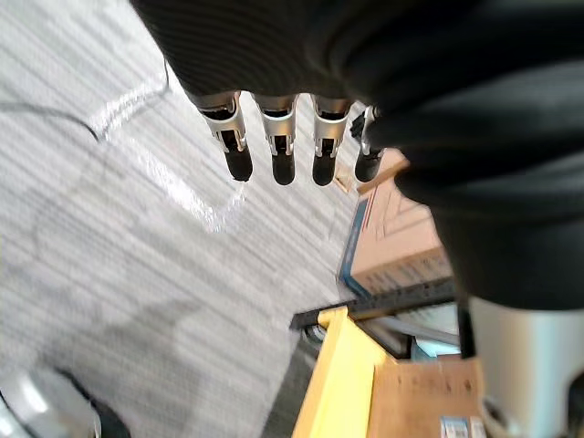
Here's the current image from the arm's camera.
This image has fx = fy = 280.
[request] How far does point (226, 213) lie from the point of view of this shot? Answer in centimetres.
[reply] 76.3 cm
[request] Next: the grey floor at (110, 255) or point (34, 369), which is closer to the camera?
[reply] Point (34, 369)
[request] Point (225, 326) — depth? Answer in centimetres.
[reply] 64.2 cm
